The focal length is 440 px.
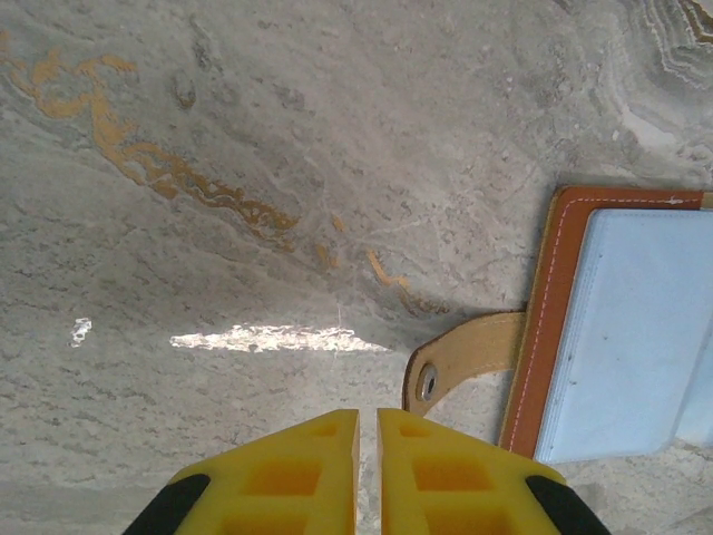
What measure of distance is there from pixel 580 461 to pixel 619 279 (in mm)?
87

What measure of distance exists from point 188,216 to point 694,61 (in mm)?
152

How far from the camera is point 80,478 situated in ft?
0.398

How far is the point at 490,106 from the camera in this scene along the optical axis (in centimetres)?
11.7

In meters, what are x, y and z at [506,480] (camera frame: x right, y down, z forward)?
(0.020, 0.030, 0.061)

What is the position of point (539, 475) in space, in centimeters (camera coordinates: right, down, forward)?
(2.6, 3.0, 6.2)

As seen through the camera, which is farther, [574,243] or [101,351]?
[574,243]

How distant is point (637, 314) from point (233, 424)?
135 mm

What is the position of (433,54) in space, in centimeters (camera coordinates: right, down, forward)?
(1.8, -5.4, 10.9)

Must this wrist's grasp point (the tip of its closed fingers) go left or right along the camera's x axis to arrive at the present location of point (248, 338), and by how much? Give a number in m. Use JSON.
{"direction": "left", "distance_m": 0.033}

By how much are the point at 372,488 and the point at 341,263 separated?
8.5cm

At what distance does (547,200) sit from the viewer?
0.433 feet

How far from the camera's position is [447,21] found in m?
0.107

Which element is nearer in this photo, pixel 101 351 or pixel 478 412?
pixel 101 351

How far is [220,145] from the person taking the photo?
10.3 centimetres

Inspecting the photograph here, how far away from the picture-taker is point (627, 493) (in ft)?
0.643

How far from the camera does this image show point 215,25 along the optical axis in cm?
9.4

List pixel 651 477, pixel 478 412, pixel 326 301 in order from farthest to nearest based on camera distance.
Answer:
pixel 651 477, pixel 478 412, pixel 326 301

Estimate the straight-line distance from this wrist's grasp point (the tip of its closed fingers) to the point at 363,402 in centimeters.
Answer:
4.7

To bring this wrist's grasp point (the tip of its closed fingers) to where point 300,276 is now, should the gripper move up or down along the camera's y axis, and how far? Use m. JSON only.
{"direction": "up", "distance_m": 0.033}

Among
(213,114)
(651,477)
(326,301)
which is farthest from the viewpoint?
(651,477)

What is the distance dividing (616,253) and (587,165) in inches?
1.15

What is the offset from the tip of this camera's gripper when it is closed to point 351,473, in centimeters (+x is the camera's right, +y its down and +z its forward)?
(-0.3, -0.5, -2.8)

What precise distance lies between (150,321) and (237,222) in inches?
1.36

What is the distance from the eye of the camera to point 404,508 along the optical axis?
0.055 meters

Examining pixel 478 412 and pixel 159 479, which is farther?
pixel 478 412

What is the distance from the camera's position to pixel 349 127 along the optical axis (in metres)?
0.109
